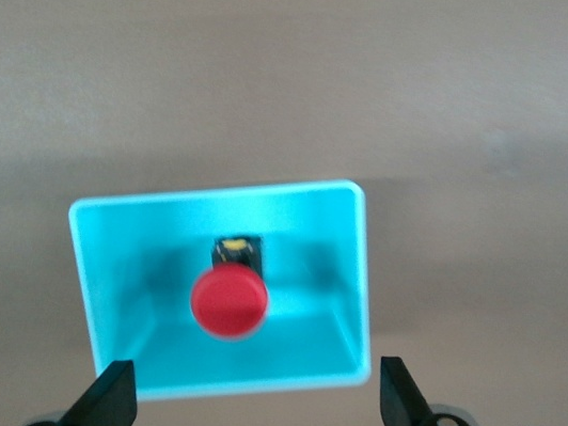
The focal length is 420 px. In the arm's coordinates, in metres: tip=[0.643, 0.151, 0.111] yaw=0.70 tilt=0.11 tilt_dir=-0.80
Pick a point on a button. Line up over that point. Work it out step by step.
Button: pixel (229, 303)
Where the gripper would land: (264, 319)
Gap right in the image ~ -0.017 m
Gap up in the image ~ 0.009 m
Image right, in the arm's axes = (cos(yaw), sin(yaw)) = (cos(0.70), sin(0.70)) = (0.765, 0.644)
Image up, in the arm's axes = (-sin(yaw), cos(yaw)) = (-0.644, 0.765)
Move = gap right * image right + gap up * image up = -0.017 * (0.765, 0.644) + 0.009 * (-0.644, 0.765) = (-0.019, -0.004) m
Target = tip + move = (0.643, 0.151) + (-0.019, -0.004) = (0.624, 0.147) m
Distance to move = sqrt((-0.019)**2 + (-0.004)**2) = 0.019 m
Lined up already (within 0.02 m)? 0.019 < 0.02, so yes
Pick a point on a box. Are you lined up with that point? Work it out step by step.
Box: pixel (85, 271)
Where the gripper would land: (264, 319)
Gap right in the image ~ -0.090 m
Gap up in the image ~ 0.025 m
Image right, in the arm's axes = (cos(yaw), sin(yaw)) = (cos(0.70), sin(0.70)) = (0.765, 0.644)
Image up, in the arm's axes = (-sin(yaw), cos(yaw)) = (-0.644, 0.765)
Move = gap right * image right + gap up * image up = -0.090 * (0.765, 0.644) + 0.025 * (-0.644, 0.765) = (-0.085, -0.039) m
Target = tip + move = (0.643, 0.151) + (-0.085, -0.039) = (0.558, 0.112) m
Distance to move = sqrt((-0.085)**2 + (-0.039)**2) = 0.094 m
Lined up (within 0.02 m)? 0.094 >= 0.02, so no
